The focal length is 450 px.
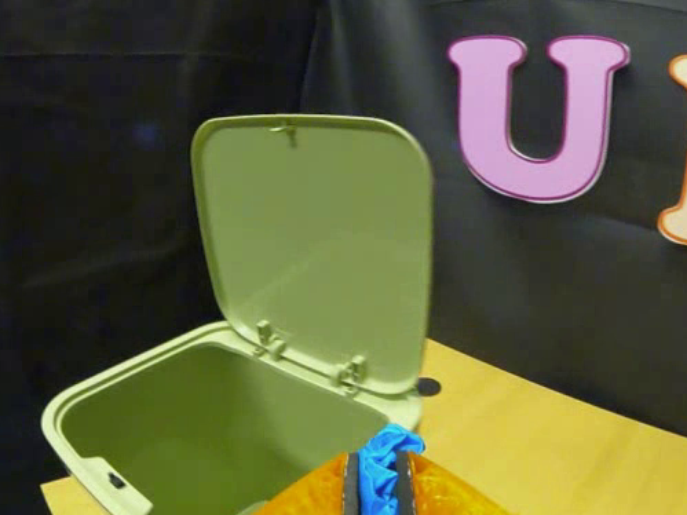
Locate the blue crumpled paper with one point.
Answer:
(386, 464)

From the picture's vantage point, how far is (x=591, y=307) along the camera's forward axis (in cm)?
60.4

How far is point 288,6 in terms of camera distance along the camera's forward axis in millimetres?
831

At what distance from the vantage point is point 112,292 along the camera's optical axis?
718 millimetres

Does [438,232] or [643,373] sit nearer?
[643,373]

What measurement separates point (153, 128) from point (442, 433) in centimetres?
72.8

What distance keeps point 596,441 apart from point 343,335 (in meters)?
0.49

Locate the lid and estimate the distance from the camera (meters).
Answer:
(318, 236), 0.269 meters

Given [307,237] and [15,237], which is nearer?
[307,237]

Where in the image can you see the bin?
[209,442]

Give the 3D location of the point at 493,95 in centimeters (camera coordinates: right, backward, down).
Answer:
(23.7, -66.3, -30.2)

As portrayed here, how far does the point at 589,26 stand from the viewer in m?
0.51

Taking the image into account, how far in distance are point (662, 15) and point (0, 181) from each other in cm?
99.8

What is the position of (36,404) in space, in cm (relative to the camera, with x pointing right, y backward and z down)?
(-55.2, -62.4, 27.7)

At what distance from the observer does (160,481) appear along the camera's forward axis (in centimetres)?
32.0

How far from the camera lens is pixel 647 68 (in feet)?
1.53

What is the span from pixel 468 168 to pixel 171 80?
0.55 m

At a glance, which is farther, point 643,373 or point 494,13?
point 494,13

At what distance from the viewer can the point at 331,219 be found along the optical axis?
0.846ft

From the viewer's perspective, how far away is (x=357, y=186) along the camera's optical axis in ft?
0.78
